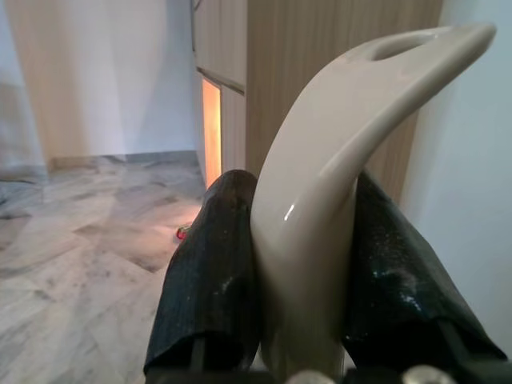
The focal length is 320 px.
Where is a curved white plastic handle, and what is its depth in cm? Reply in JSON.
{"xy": [306, 303], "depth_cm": 6.1}
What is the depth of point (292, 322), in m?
0.062
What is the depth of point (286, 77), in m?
0.682
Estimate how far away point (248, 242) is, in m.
0.062
